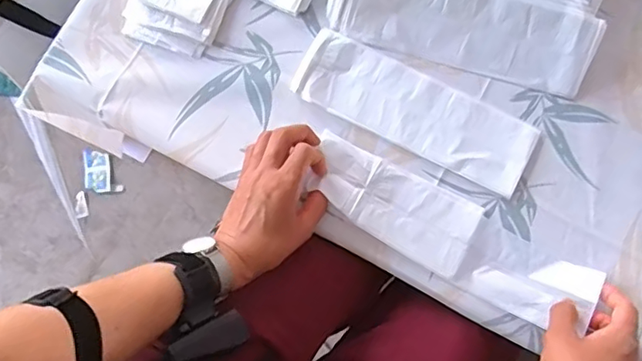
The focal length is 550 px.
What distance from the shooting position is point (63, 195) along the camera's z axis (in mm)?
1104

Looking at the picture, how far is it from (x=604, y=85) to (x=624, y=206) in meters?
0.13

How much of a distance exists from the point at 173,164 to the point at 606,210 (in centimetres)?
80.2

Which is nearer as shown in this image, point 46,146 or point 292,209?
point 292,209

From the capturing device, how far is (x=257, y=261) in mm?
501

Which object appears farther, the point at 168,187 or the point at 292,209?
the point at 168,187

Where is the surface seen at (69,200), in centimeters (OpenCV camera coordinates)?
(-50.1, 3.9, 109.8)

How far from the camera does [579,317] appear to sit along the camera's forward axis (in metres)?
0.52

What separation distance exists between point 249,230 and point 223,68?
0.627 feet

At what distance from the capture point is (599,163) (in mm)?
582

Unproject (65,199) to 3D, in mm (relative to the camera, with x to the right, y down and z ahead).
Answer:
(-511, 38, 1102)

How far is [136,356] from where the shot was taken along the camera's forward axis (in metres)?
0.43

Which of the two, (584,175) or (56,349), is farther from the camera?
(584,175)

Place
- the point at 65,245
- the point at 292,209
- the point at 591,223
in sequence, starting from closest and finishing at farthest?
1. the point at 292,209
2. the point at 591,223
3. the point at 65,245

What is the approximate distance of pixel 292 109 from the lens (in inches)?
22.82

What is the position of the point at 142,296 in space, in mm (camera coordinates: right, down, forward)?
(-138, 89, 424)

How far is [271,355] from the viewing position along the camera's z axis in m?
0.52

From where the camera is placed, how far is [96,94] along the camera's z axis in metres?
0.58

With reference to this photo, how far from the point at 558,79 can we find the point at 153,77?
43.1 centimetres

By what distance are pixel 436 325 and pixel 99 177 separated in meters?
0.80

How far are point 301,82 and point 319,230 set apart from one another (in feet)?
0.52

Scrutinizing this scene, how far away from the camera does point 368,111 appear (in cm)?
58.3

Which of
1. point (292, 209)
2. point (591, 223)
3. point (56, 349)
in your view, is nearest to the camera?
point (56, 349)
